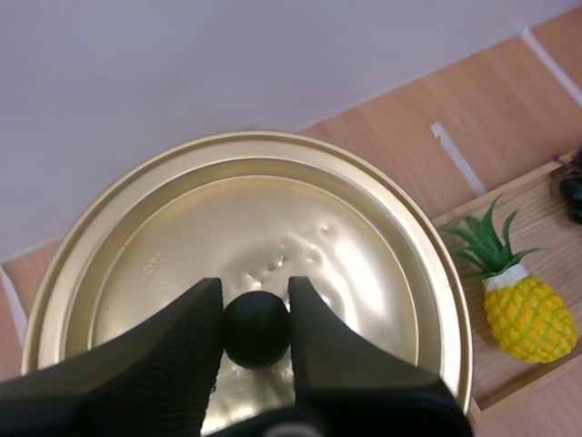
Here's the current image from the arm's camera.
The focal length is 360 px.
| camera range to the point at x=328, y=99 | 35 cm |
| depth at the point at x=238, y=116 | 31 cm |
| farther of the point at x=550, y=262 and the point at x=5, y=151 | the point at x=550, y=262 |
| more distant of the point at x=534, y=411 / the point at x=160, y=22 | the point at x=534, y=411 |
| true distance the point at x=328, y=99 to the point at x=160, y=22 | 18 cm |
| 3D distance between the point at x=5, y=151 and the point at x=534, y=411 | 46 cm |
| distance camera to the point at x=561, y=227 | 34 cm |
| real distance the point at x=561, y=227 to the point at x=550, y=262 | 4 cm |
